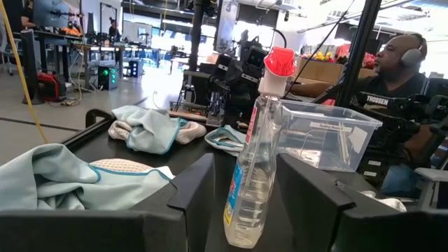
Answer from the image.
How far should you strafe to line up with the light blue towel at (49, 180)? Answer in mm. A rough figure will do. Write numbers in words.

left: two hundred fifty-six millimetres

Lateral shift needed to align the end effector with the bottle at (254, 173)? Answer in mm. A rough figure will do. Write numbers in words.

right: twenty-four millimetres

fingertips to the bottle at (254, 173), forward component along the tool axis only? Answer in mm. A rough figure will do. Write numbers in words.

one hundred forty-four millimetres

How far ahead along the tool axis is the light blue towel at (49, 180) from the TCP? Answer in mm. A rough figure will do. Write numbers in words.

one hundred seventy millimetres

